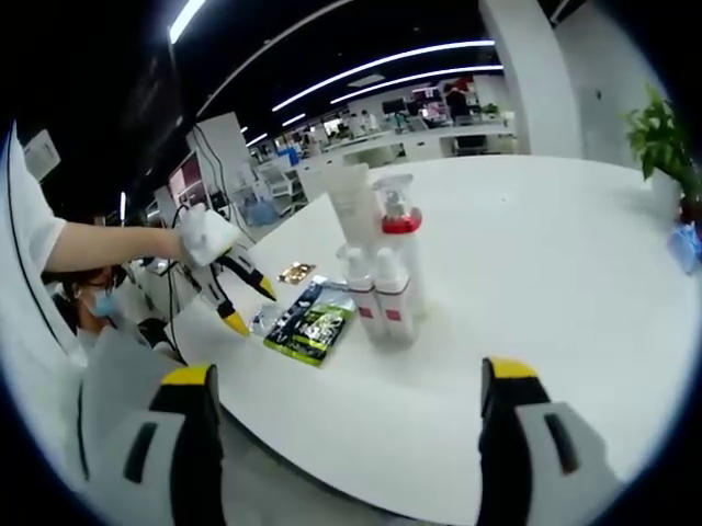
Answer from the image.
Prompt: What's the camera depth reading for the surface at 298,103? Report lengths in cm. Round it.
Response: 435

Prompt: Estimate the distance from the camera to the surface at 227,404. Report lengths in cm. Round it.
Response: 23

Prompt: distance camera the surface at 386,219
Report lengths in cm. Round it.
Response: 22

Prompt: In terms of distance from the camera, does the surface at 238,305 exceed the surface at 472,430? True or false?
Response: true

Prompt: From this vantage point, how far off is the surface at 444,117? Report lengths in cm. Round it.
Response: 357

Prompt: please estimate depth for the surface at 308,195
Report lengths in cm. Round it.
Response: 311

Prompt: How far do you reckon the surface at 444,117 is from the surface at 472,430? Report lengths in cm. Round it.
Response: 486

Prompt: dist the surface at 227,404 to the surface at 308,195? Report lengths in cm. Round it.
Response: 312

